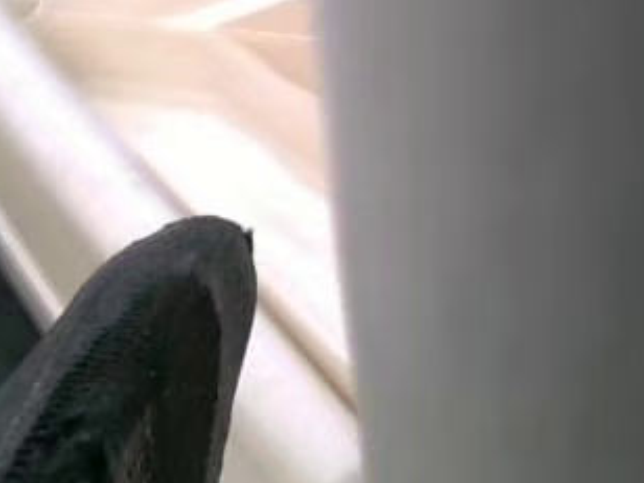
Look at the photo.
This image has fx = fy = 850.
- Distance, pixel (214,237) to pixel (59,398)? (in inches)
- 1.2 inches
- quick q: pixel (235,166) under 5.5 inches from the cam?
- No
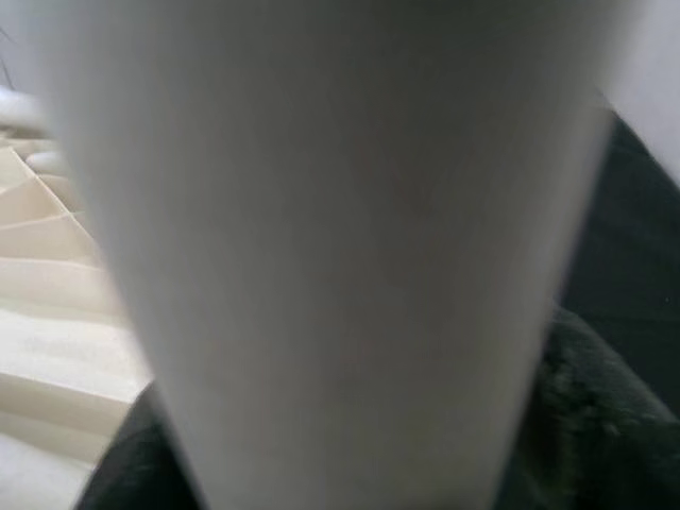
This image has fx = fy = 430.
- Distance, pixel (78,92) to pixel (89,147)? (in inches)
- 0.3 inches
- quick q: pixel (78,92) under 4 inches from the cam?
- Yes
